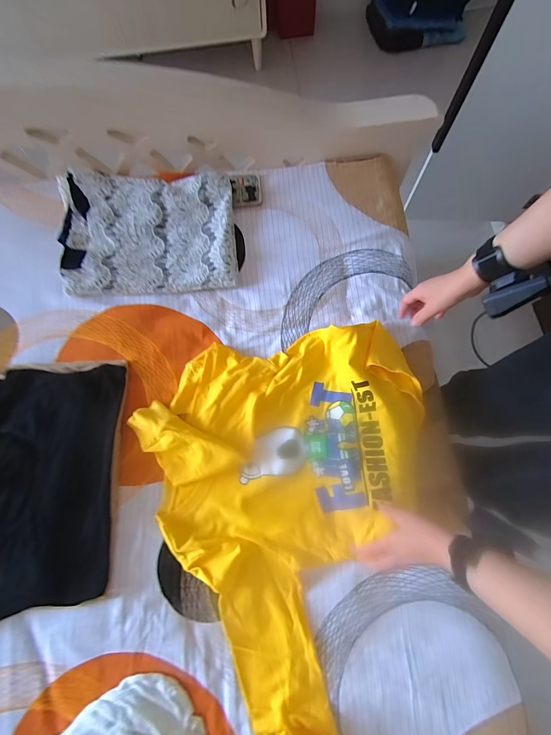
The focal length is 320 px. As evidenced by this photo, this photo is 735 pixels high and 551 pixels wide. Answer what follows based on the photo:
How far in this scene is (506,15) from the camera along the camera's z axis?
1.893 feet

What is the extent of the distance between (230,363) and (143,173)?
1.493 ft

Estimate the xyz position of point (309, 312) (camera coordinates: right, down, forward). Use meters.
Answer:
(0.068, -0.112, 0.638)

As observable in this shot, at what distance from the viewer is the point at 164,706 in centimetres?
48.1

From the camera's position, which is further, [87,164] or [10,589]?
[87,164]

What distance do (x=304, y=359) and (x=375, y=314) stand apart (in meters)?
0.173

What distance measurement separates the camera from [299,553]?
52.4 centimetres

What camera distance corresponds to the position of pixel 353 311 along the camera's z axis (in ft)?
2.071

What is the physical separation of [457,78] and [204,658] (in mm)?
2339

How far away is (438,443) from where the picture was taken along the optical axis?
553 millimetres

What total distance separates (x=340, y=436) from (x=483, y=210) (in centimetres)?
93.7

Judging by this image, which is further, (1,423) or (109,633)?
(1,423)

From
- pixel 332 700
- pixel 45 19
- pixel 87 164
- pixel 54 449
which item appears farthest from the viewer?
pixel 45 19

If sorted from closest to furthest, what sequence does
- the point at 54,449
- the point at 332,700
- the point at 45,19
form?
the point at 332,700 < the point at 54,449 < the point at 45,19

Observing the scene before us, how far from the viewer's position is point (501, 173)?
2.900 feet

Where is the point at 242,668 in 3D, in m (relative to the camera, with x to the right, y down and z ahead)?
(-0.052, 0.473, 0.497)

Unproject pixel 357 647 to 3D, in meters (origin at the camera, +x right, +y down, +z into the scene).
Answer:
(0.130, 0.441, 0.499)

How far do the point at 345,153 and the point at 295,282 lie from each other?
315 millimetres

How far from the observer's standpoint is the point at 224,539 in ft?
1.767

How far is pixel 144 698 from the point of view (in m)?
0.481

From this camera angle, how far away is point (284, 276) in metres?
0.657

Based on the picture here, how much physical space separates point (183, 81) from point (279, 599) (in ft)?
3.043

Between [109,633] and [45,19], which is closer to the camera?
[109,633]
